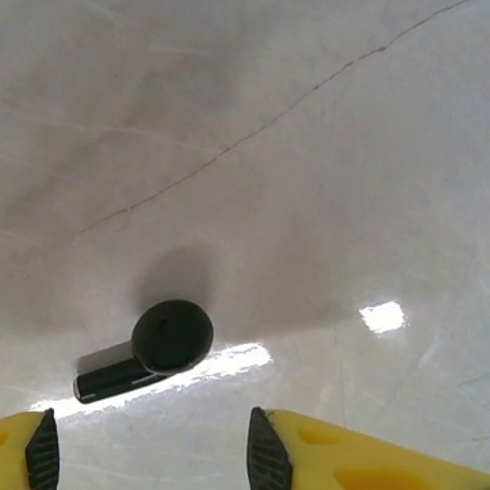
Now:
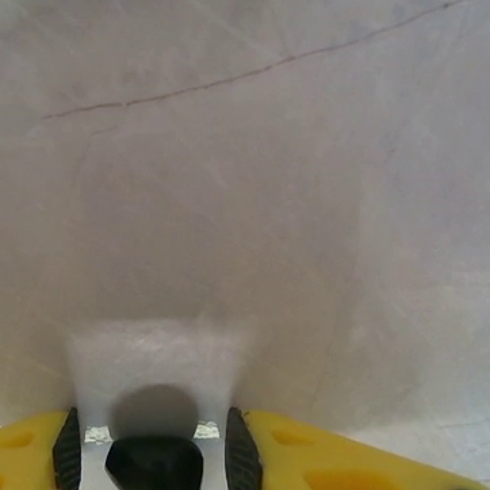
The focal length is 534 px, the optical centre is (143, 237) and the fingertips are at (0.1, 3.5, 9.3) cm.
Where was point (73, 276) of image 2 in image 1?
[129, 332]
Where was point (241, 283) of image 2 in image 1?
[250, 307]
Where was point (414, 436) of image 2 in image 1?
[439, 397]
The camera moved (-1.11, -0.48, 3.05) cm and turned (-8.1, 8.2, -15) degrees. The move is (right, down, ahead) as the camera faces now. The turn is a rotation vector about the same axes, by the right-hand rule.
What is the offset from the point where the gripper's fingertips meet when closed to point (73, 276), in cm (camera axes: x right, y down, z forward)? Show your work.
Same point in image 1: (129, 332)
Lens distortion: small
Corrected for the turn = (129, 332) rotated by (8.1, -8.2, 15) degrees = (39, 240)
Shift in y = 240 - 276 = -36 px
Pixels from centre = 240 - 237 = 3 px
Depth = (focal length · move down - pixels from centre · move ahead) / shift = (534 · (-0.48) - 3 · 3.05) / (-36) = (-256.32 - 9.15) / (-36) = -265.47 / (-36) = 7.4 cm
Right of the camera = (x - centre x) · depth / focal length = (73 - 143) · 7.4 / 534 = -1.0 cm
Down from the camera = (y - centre y) · depth / focal length = (276 - 237) · 7.4 / 534 = 0.5 cm
Offset = (right, down, depth) - fingertips = (-1.0, 0.5, 7.4) - (0.1, 3.5, 9.3) = (-1.1, -3.0, -1.9) cm
Between the fingers? no
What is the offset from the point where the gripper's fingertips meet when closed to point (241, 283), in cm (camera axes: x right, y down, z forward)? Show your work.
Same point in image 1: (250, 307)
Lens distortion: small
Corrected for the turn = (250, 307) rotated by (8.1, -8.2, 15) degrees = (161, 246)
Shift in x = 161 - 241 = -80 px
Pixels from centre = 161 - 143 = 18 px
Depth = (focal length · move right - pixels from centre · move ahead) / shift = (534 · (-1.11) - 18 · 3.05) / (-80) = (-592.74 - 54.9) / (-80) = -647.64 / (-80) = 8.1 cm
Right of the camera = (x - centre x) · depth / focal length = (241 - 143) · 8.1 / 534 = 1.5 cm
Down from the camera = (y - centre y) · depth / focal length = (283 - 237) · 8.1 / 534 = 0.7 cm
Offset = (right, down, depth) - fingertips = (1.5, 0.7, 8.1) - (0.1, 3.5, 9.3) = (1.4, -2.8, -1.2) cm
Between the fingers? no
